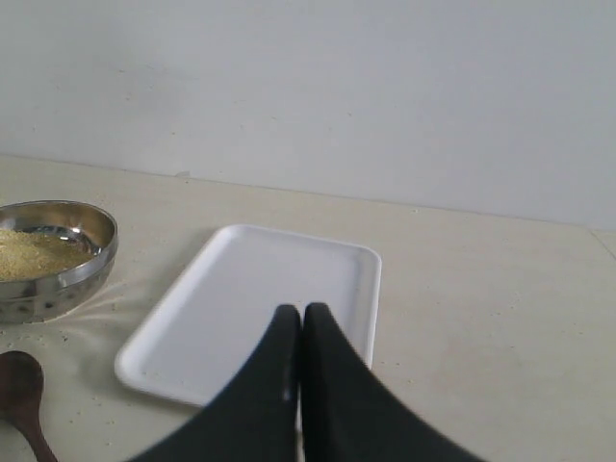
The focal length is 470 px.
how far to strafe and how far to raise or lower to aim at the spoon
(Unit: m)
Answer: Roughly 0.206 m left and 0.160 m down.
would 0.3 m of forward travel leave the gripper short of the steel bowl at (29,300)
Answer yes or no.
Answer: No.
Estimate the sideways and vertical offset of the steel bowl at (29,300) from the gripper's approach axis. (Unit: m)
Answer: Move 0.210 m left and 0.122 m down.
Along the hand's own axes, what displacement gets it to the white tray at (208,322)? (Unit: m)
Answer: Move the gripper 0.085 m left, 0.174 m down and 0.268 m forward.
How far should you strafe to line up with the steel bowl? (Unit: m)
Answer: 0.210 m left, more or less.
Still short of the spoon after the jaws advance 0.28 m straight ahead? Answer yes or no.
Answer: No.
